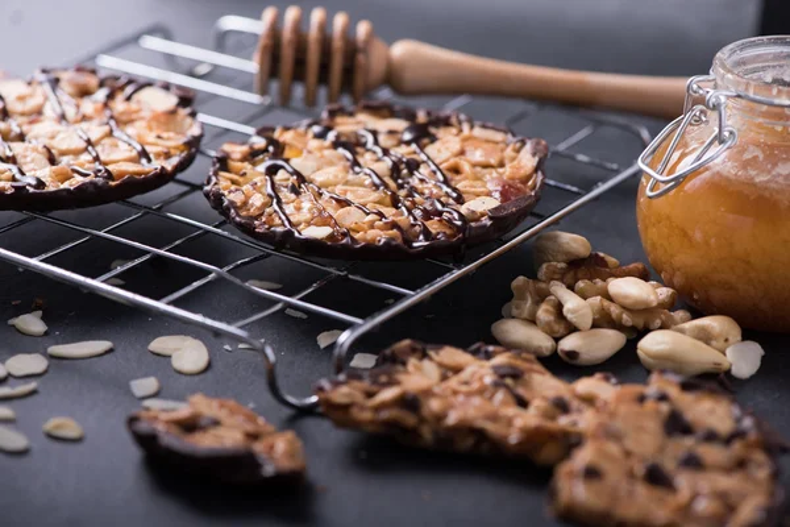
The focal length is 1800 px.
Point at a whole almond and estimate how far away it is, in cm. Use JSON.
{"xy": [680, 353], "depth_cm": 42.2}
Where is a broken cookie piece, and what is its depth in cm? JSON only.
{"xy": [460, 401], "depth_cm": 38.9}
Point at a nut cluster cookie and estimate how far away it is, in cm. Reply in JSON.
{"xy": [379, 182], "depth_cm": 46.4}
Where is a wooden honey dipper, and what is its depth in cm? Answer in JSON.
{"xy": [436, 69], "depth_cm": 55.6}
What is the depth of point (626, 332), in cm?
43.9
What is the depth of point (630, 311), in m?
0.439
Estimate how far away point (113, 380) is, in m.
0.420
